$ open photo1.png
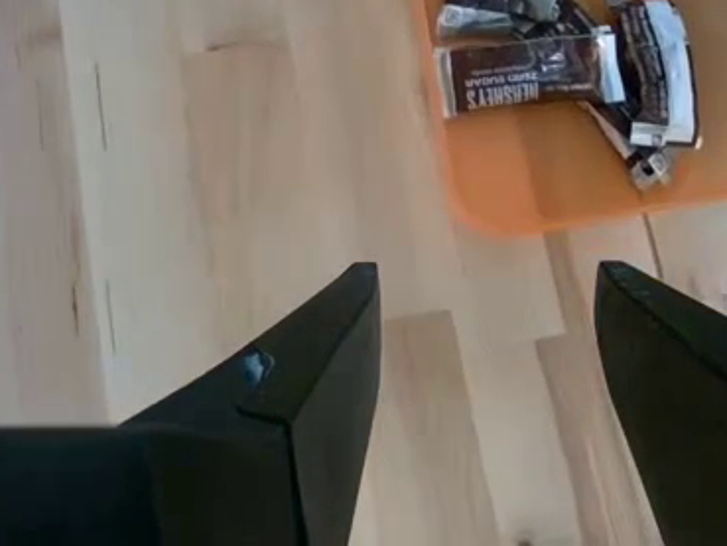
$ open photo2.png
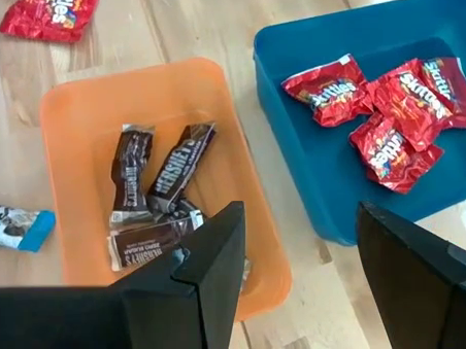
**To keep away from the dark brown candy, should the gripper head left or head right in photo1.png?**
left

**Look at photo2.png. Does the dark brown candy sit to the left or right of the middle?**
left

